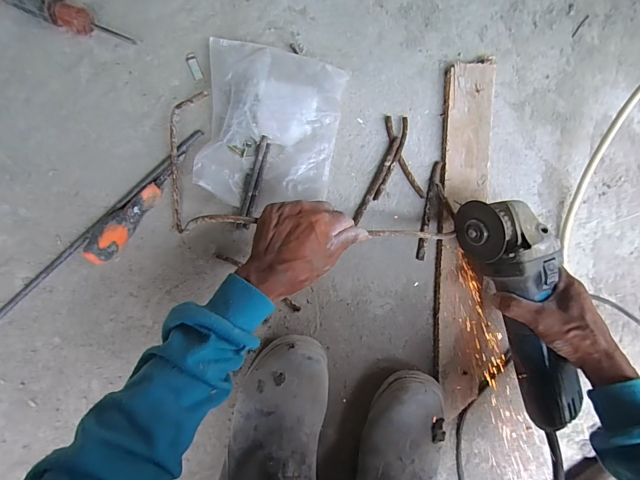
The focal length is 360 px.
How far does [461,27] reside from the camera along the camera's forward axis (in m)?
0.483

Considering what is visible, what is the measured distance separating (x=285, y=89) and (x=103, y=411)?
0.379 metres

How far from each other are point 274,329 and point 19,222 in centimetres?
33.4

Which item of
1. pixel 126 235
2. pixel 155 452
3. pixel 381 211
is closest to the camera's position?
pixel 155 452

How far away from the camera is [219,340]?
0.977 feet

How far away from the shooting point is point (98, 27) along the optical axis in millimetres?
421

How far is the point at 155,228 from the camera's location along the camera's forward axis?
447 mm

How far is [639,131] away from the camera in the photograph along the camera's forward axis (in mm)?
519

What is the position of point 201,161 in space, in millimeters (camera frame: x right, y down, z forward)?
(-139, -91, 416)

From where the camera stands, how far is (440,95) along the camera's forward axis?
48.4 cm

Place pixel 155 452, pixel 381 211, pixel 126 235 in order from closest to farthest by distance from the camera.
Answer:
pixel 155 452, pixel 126 235, pixel 381 211

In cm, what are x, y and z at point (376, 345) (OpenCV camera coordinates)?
(7.3, 14.1, 48.5)

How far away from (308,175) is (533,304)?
0.960ft

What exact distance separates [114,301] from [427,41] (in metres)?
0.518

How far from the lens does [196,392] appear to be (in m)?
0.288

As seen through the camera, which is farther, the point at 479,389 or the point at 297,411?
the point at 479,389

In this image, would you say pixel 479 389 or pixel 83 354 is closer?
pixel 83 354

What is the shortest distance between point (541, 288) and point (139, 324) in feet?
1.553

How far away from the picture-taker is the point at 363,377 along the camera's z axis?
488mm

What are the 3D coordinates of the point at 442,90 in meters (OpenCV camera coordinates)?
(0.159, -0.196, 0.484)

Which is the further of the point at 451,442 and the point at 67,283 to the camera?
the point at 451,442

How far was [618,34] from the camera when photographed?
50.8 centimetres

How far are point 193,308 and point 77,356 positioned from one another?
0.788ft
